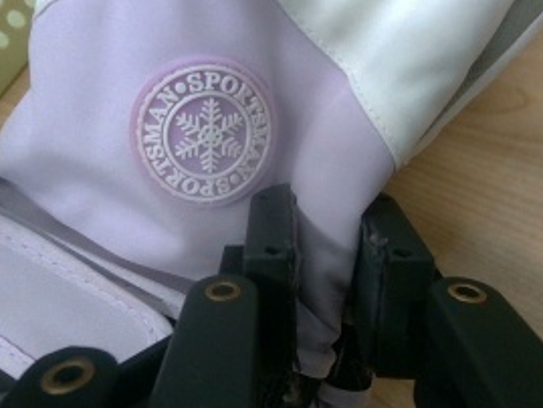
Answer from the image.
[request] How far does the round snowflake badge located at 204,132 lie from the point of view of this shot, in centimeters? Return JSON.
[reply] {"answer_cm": 9}
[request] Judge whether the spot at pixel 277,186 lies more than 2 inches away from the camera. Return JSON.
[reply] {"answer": true}
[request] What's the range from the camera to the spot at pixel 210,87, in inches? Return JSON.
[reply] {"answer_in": 3}
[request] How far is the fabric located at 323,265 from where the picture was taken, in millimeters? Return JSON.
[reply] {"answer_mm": 93}
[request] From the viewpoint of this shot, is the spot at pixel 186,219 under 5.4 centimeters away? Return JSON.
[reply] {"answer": false}
